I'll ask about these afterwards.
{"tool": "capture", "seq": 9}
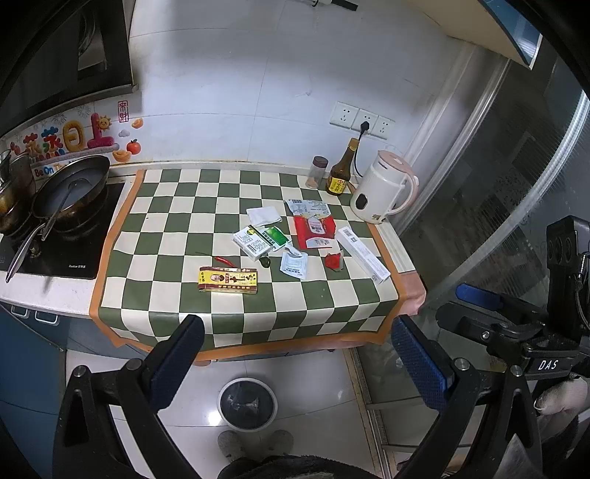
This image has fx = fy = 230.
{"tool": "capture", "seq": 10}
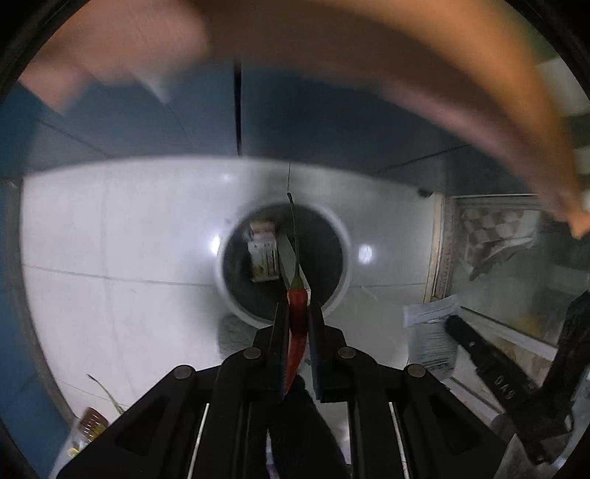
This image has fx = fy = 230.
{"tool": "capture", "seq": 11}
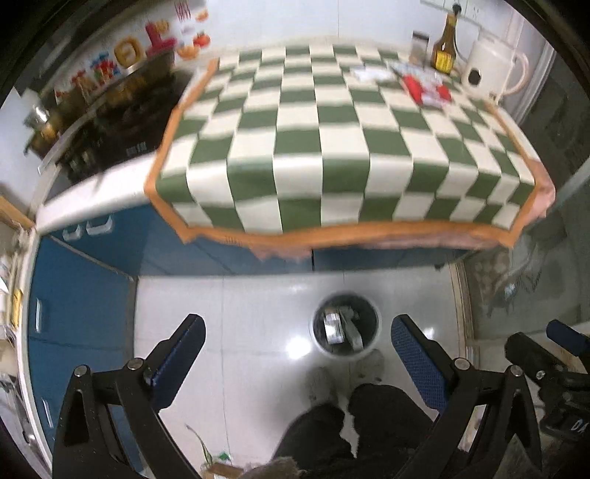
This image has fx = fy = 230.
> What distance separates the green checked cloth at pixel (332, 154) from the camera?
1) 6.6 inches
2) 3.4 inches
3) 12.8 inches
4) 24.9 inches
3
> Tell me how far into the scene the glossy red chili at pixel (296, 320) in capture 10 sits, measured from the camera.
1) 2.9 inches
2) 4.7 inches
2
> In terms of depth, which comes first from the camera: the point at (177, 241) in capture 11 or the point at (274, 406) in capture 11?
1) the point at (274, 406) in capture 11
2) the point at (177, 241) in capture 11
2
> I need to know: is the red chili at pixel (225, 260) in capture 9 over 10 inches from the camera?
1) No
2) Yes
2
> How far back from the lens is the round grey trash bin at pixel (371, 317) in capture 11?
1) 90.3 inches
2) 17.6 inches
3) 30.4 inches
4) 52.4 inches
3
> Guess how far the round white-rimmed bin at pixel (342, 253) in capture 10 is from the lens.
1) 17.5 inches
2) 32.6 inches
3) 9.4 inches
1
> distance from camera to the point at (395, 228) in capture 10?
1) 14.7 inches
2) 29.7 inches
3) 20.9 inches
2
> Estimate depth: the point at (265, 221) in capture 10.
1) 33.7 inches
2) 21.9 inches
2
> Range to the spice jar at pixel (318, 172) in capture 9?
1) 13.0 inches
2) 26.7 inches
2
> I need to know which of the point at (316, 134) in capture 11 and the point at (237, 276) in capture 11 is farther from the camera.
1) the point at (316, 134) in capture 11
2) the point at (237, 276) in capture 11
2
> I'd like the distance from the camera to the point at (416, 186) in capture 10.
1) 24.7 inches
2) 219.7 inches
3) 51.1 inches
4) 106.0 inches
1
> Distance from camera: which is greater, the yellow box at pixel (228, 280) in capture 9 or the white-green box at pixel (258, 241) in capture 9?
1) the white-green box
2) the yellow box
1
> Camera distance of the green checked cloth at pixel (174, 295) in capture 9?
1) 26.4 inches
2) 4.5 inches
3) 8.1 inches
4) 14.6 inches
4
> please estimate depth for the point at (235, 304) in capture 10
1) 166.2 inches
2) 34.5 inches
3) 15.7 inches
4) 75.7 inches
3
